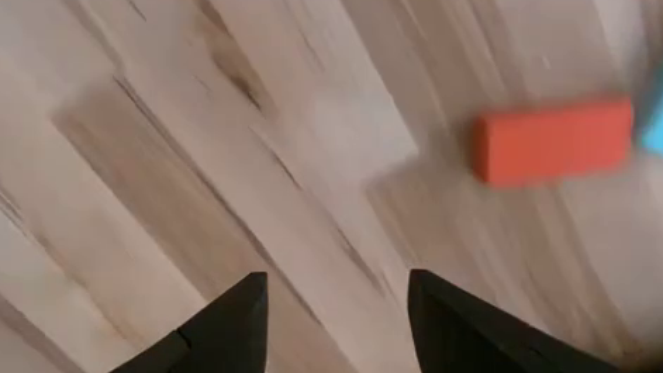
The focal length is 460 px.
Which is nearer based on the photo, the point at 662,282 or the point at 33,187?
the point at 33,187

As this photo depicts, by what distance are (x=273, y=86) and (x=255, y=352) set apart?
13.6cm

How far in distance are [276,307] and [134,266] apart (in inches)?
3.00

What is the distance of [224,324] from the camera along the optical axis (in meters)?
0.074

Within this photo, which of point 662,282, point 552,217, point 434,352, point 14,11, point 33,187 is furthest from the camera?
point 662,282

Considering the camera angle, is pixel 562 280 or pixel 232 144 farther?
pixel 562 280

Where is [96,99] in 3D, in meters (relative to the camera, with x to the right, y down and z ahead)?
(-0.102, -0.038, 0.192)

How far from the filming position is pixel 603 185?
0.228 meters

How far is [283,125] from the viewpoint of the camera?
0.204 metres

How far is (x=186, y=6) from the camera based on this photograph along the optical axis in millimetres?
183

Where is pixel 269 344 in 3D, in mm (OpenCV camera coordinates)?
(-35, 88, 247)

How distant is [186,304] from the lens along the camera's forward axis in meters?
0.234

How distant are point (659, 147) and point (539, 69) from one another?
0.061 metres

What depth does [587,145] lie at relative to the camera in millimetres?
202

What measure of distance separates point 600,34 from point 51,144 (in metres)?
0.243

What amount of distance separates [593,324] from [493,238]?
0.284 ft

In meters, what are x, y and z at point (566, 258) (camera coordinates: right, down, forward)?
(0.121, 0.037, 0.242)

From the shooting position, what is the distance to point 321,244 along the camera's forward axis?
0.227 m

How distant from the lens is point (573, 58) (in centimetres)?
20.5

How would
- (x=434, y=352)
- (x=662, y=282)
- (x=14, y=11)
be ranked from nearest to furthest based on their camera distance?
(x=434, y=352)
(x=14, y=11)
(x=662, y=282)

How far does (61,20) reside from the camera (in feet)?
0.591

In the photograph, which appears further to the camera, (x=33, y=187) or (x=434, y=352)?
(x=33, y=187)

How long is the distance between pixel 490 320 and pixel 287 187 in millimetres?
146
